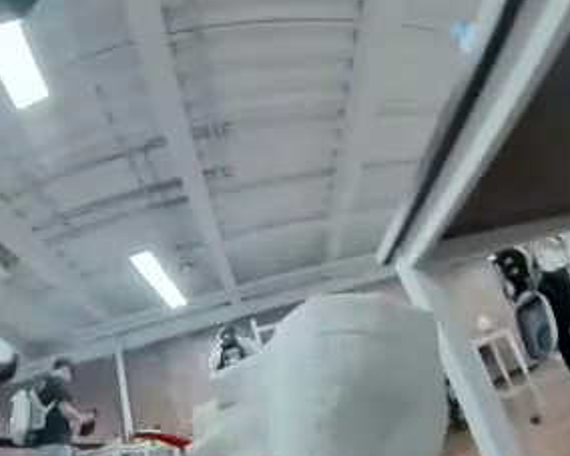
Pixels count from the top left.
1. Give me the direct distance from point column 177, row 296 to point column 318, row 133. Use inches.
That's roughly 94.9 in.
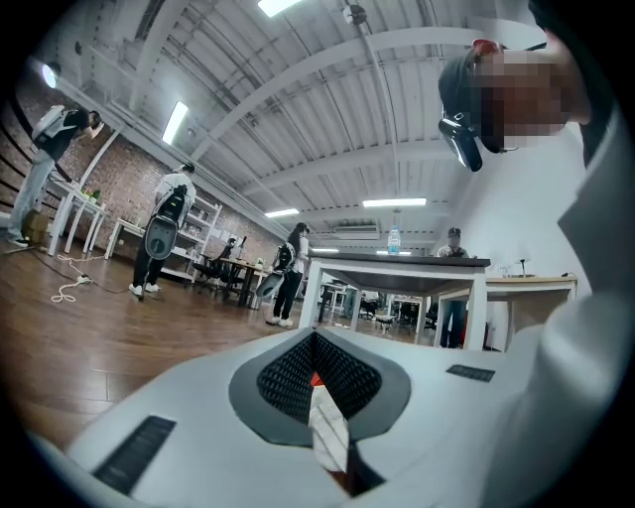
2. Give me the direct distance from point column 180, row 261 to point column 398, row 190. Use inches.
That's roughly 204.7 in.
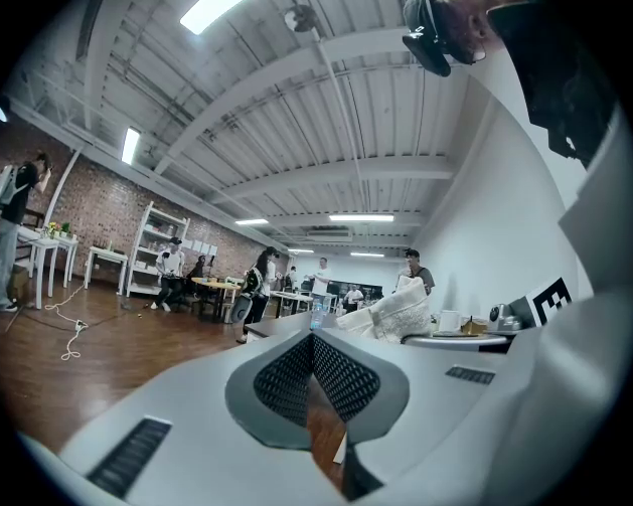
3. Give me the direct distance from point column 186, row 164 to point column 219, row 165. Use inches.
That's roughly 34.6 in.
